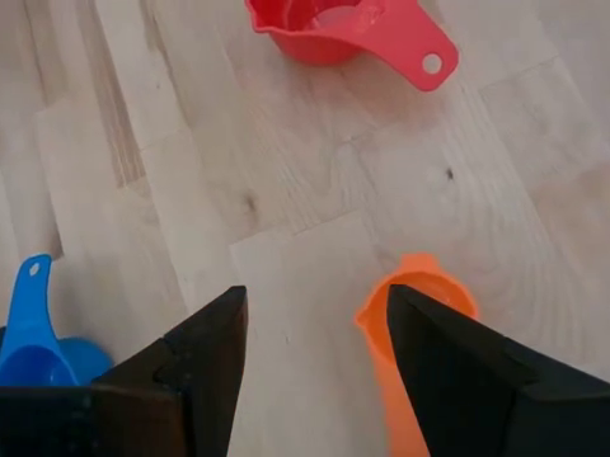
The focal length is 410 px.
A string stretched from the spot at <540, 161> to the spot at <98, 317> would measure 32 centimeters.
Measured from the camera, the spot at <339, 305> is 26 centimeters away.
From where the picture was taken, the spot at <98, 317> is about 31 centimeters away.
